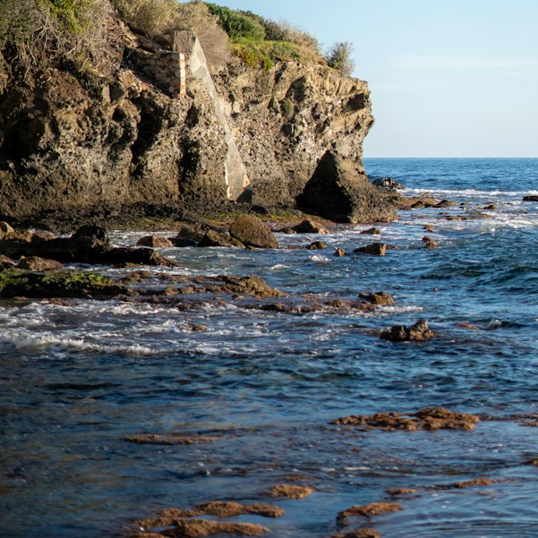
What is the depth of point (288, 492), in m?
7.645
